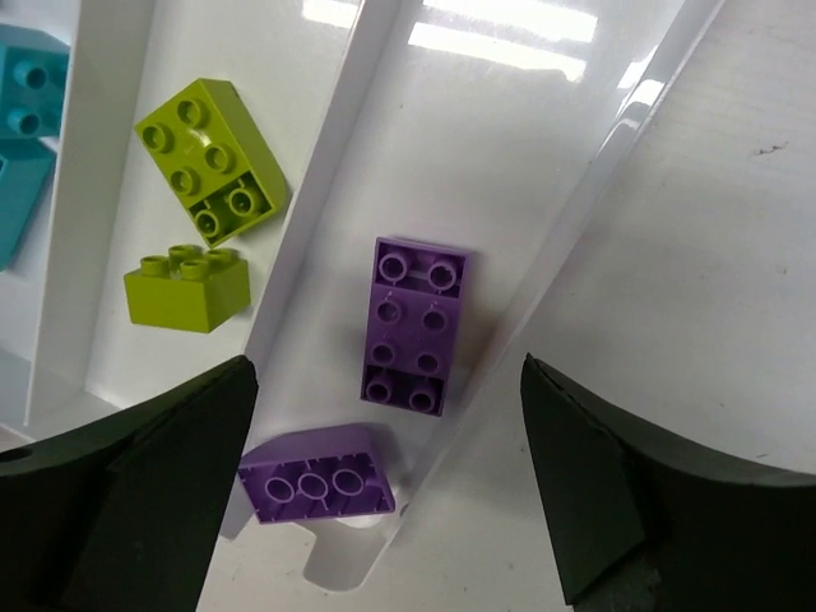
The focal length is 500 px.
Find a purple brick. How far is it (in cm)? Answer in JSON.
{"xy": [319, 472], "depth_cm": 20.3}
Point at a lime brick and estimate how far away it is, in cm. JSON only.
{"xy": [205, 143], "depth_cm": 16.4}
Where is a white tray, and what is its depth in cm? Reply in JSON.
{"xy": [466, 124], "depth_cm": 16.4}
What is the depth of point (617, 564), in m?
0.083
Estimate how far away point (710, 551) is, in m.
0.059
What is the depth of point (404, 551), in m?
0.242
